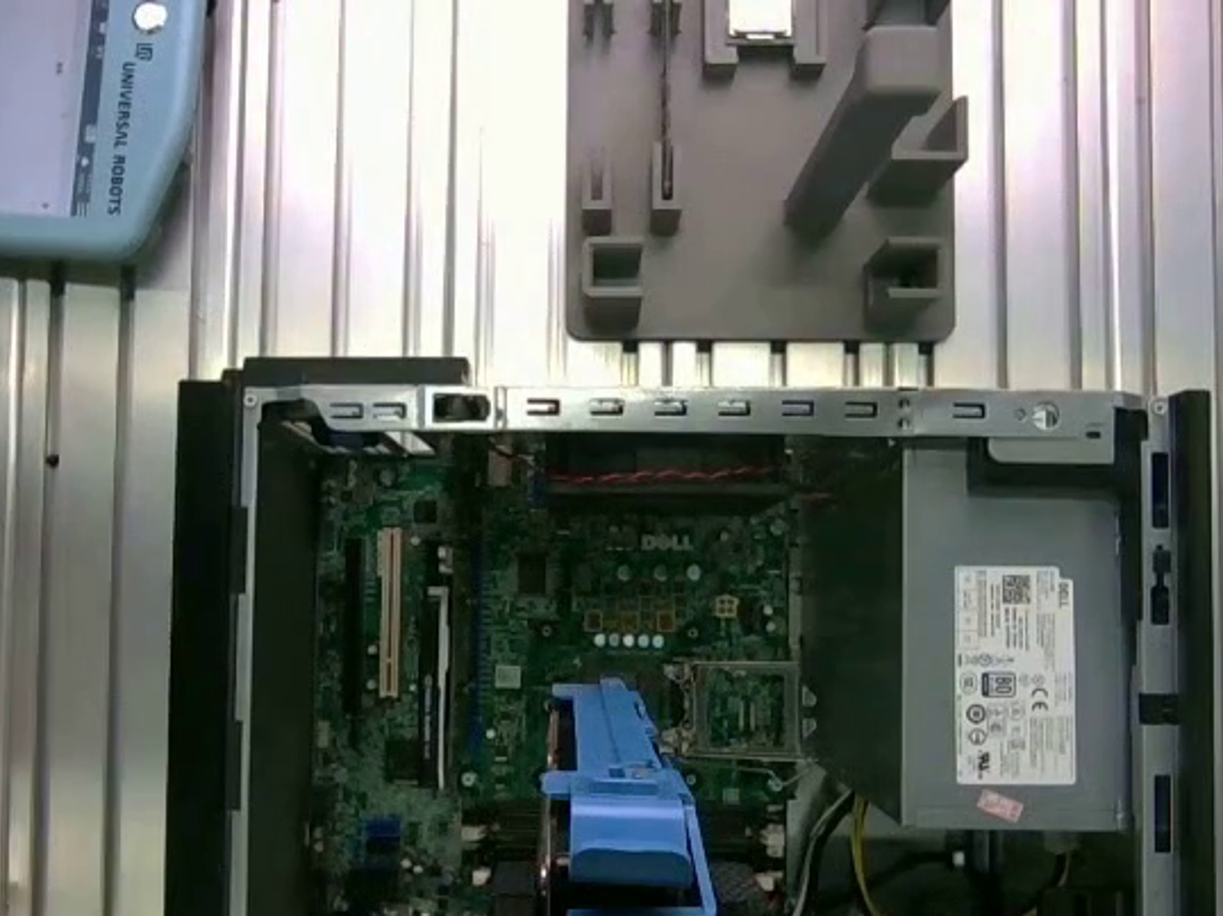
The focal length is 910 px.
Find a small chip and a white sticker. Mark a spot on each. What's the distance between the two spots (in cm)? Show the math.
Small chip: pixel (505, 676), depth ≈ 46.6 cm
White sticker: pixel (1014, 612), depth ≈ 32.1 cm
Offset in the image plane ≈ 19.5 cm
Depth offset = 46.6 − 32.1 = 14.5 cm
Distance = √(offset in the image plane² + depth offset²) = √(19.5² + 14.5²) = 24.3 cm
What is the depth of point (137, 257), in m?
0.498
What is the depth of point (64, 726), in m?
0.491
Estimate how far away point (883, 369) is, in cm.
48.4
